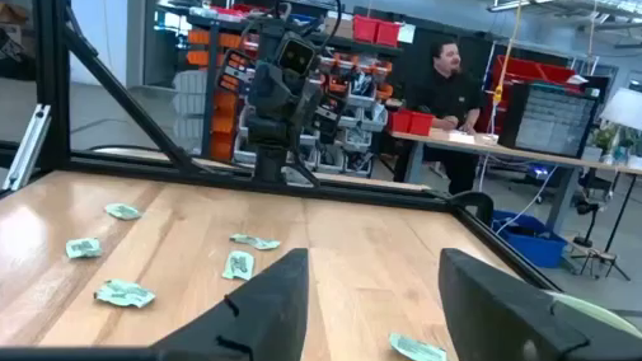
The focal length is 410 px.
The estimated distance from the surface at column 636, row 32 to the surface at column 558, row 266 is 12.6 ft.
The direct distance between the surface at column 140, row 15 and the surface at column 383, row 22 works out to 11.3 ft.
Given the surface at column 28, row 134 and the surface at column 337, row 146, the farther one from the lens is the surface at column 337, row 146.
